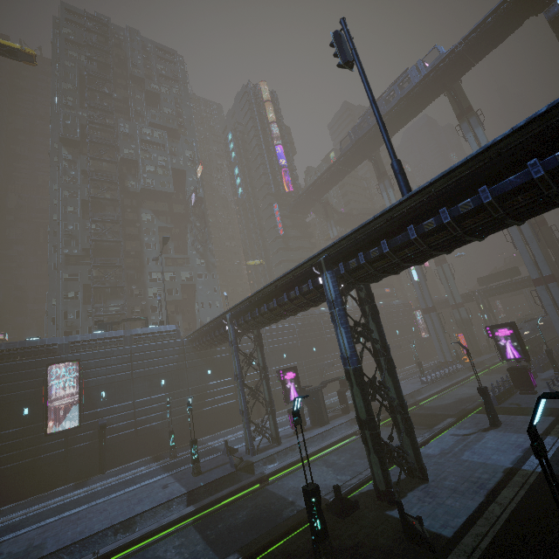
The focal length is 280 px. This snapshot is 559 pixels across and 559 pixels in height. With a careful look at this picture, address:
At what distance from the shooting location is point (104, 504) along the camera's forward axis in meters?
19.6

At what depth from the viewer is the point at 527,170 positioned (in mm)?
8383

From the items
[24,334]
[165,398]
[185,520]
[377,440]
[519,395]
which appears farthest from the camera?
[24,334]

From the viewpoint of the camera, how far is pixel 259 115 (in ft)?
256

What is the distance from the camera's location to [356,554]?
10047 mm

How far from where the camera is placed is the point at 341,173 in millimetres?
58938

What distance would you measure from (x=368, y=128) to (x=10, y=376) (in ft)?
196

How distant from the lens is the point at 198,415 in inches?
1335

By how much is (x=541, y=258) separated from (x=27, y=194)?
107m

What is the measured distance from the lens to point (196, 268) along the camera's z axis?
55.5 m

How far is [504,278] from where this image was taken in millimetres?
58156

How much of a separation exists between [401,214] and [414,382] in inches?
1401

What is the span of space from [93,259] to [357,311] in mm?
47717

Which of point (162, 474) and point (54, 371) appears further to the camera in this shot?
point (54, 371)

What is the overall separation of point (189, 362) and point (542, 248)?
55.0 meters

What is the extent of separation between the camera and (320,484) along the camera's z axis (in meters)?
18.2

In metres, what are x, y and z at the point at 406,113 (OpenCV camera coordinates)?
(21.17, -27.57, 46.56)

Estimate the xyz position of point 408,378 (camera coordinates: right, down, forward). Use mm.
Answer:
(20238, 15573, 43906)

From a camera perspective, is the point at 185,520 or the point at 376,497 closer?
the point at 376,497

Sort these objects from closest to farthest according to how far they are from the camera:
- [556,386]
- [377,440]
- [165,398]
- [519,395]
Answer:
1. [377,440]
2. [556,386]
3. [519,395]
4. [165,398]

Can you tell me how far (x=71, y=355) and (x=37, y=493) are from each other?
12.1m

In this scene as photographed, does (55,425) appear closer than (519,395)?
No

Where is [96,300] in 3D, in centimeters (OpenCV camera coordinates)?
(-3005, 337, 4591)
